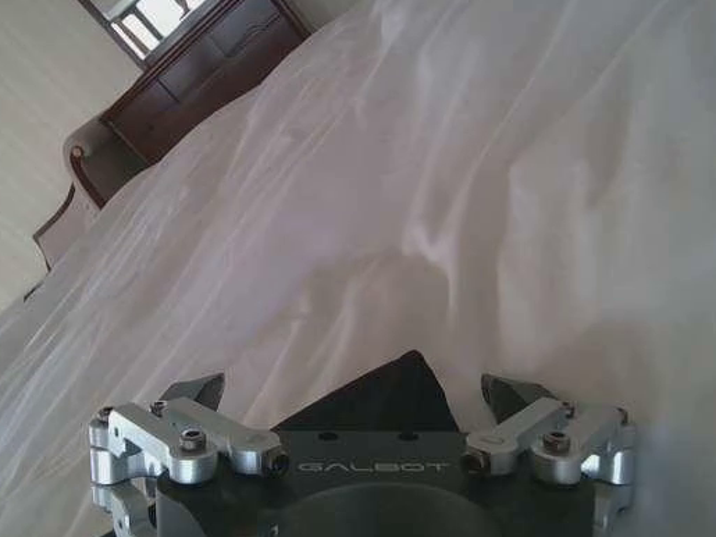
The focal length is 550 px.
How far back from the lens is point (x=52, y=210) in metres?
3.55 m
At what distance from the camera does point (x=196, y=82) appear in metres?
2.76 m
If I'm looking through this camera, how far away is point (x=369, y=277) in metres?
0.31 m
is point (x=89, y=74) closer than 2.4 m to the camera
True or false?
False
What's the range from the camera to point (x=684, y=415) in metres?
0.14 m
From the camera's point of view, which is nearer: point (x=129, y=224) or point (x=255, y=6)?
Point (x=129, y=224)
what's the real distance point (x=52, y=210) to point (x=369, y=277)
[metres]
3.86 m
